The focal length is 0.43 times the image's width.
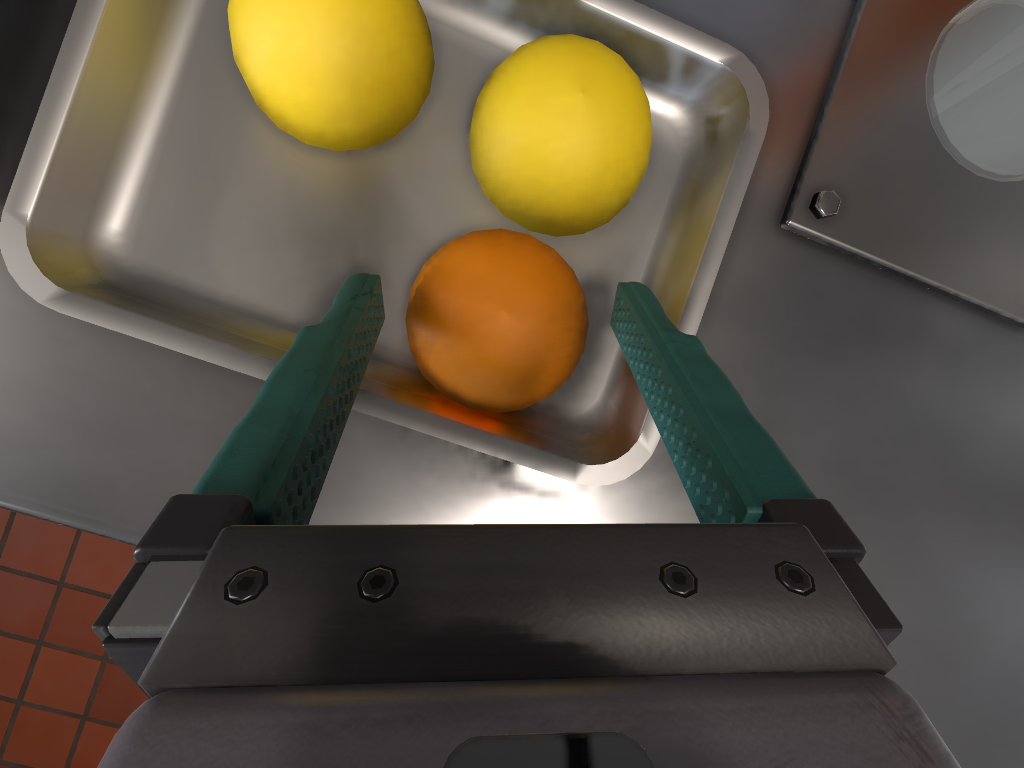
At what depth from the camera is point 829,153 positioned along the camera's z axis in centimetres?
19.7

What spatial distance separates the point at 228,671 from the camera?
0.156 feet

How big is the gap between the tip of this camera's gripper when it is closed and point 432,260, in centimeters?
2.9

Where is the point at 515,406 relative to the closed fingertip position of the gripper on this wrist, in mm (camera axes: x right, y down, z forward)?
(5, 38, 10)

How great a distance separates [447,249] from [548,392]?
63mm

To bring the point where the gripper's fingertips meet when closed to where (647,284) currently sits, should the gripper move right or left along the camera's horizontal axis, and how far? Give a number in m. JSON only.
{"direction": "right", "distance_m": 0.060}

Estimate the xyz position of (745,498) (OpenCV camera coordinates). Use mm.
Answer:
(42, 21, 84)

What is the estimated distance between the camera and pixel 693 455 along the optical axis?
10.2 cm

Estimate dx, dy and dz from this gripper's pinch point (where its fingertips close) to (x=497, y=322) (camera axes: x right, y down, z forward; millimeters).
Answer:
(-1, 10, -14)

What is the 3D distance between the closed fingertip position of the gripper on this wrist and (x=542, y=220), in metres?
0.038

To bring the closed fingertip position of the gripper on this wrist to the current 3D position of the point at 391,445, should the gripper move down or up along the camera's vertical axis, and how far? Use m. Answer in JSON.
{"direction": "down", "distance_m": 0.054}

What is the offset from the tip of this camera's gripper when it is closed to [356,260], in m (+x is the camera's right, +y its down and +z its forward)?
(-0.056, -0.018, 0.016)

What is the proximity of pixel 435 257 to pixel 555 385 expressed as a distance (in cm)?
6.4

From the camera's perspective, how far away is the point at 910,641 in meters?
0.215

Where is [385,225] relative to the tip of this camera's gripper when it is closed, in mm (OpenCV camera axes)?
(-45, -32, 17)

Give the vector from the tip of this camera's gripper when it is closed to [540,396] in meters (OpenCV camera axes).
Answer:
(0.015, 0.034, 0.009)

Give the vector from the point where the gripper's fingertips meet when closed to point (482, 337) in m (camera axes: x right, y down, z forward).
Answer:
(-0.005, 0.015, -0.013)

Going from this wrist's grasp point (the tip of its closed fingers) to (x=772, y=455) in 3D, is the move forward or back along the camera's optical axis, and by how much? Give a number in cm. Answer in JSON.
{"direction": "back", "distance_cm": 7.2}

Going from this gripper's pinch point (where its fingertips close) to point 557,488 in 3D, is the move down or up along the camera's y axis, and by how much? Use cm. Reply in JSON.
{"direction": "down", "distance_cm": 7.3}

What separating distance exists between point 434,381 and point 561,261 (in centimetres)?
6.4
